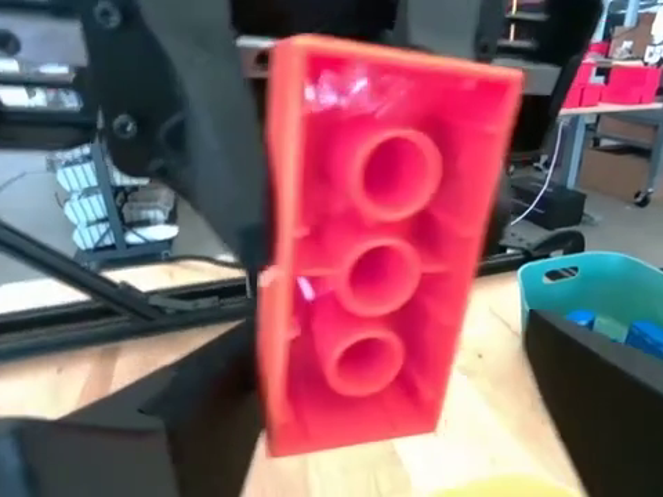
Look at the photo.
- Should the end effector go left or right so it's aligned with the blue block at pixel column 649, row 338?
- Right
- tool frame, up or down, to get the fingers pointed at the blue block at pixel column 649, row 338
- Down
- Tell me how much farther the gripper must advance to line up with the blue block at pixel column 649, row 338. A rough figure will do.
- 262 millimeters
